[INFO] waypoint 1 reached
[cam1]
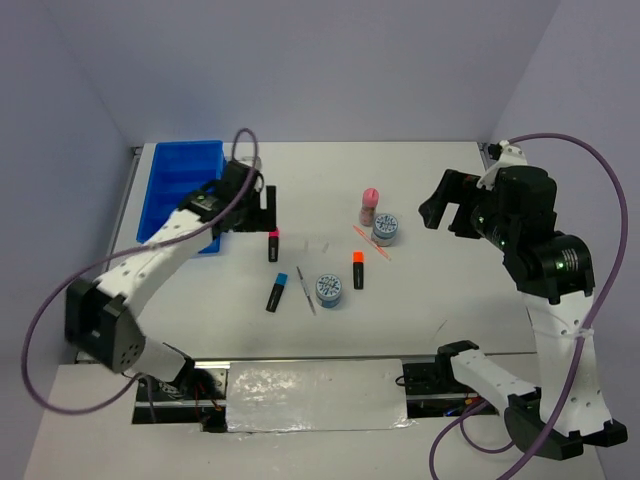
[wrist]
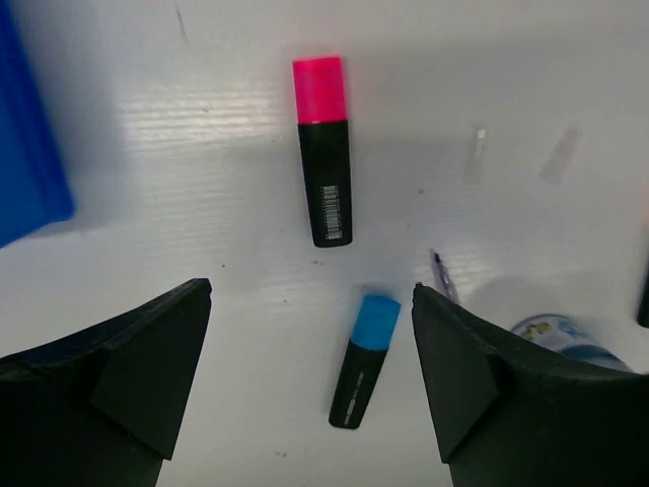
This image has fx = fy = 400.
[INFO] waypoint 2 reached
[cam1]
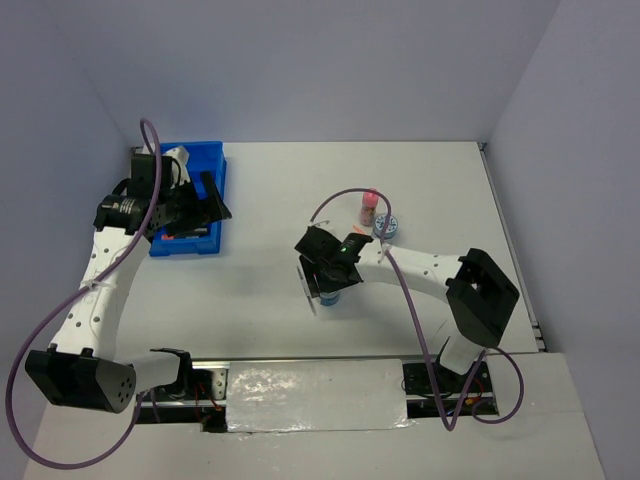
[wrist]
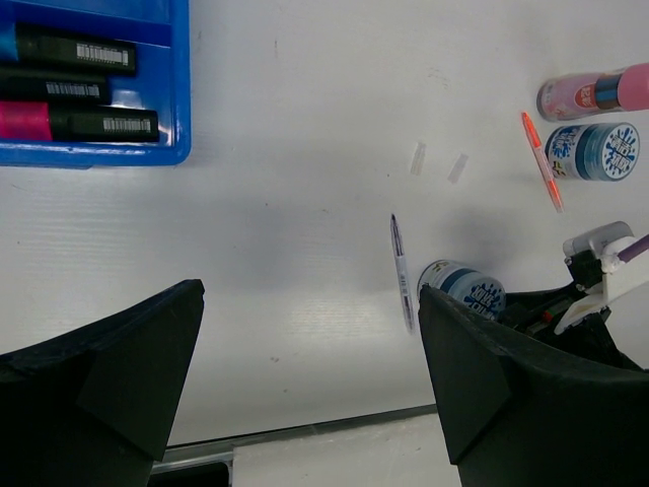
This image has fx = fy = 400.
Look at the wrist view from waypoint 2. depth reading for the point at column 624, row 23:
0.49 metres
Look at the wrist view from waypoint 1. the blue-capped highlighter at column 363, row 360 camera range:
0.26 metres
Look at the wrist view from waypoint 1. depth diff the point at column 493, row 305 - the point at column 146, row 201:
0.04 metres
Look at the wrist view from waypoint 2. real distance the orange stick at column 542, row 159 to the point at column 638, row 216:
0.23 metres
